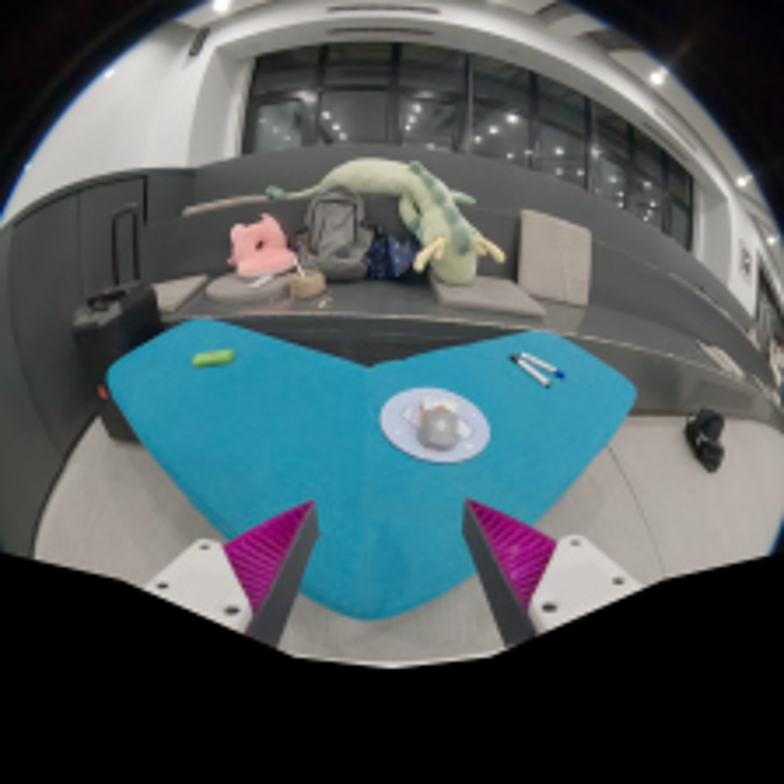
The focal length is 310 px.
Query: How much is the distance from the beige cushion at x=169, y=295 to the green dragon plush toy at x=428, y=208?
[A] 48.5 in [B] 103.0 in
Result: A
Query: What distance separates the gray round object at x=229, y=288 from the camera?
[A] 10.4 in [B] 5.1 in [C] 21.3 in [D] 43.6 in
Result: D
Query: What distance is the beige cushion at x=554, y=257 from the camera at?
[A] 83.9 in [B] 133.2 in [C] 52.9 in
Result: C
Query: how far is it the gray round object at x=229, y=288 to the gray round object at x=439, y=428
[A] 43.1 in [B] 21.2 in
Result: A
